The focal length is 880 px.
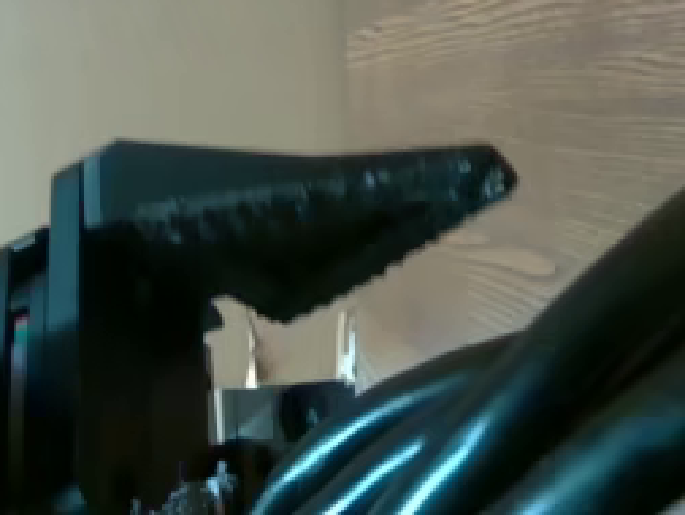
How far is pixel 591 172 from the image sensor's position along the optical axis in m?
0.454

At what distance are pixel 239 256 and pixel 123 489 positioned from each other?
1.96 inches

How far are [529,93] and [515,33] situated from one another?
39 millimetres

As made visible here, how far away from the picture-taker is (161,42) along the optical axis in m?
0.890

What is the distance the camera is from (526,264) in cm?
53.7

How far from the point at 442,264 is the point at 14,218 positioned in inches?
17.83

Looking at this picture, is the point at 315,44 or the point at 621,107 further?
the point at 315,44

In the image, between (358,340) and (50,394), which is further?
(358,340)

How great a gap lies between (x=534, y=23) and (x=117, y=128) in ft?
1.697

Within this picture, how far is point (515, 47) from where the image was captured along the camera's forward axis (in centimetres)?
52.4

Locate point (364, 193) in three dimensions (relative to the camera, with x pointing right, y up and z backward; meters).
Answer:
(0.004, 0.012, -0.161)

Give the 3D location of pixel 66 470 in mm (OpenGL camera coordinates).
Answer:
(-47, -36, -148)

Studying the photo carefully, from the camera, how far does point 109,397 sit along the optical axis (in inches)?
6.26

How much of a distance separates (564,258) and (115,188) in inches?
14.30

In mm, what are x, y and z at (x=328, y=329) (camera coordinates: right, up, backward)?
(-16, -78, -980)

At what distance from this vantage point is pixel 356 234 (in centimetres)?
17.4

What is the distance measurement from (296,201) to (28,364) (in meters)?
0.058

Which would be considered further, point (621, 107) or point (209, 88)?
point (209, 88)

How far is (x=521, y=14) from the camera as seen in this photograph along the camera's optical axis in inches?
20.35

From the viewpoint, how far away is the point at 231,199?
162 mm

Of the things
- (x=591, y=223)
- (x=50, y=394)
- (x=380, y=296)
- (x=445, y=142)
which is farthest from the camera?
(x=380, y=296)

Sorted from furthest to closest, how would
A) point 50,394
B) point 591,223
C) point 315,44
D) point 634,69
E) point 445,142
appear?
point 315,44 > point 445,142 > point 591,223 > point 634,69 > point 50,394

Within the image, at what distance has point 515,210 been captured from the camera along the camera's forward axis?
544 mm
